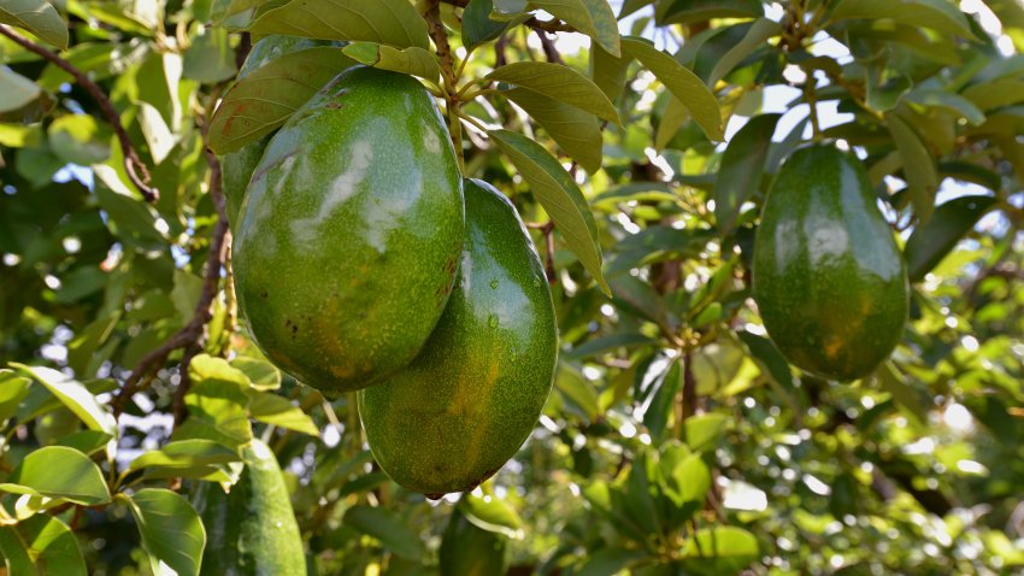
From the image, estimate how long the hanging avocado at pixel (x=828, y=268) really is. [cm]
About 14.4 centimeters.

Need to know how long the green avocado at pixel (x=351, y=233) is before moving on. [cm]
About 13.5 centimeters.

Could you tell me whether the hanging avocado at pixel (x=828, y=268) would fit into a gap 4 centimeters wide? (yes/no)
No.

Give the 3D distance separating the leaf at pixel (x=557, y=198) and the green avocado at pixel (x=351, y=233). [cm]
About 11.8 centimeters.

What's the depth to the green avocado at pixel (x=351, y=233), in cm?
About 58.1 centimeters.

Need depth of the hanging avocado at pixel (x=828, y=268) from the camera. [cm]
About 85.9 centimeters.

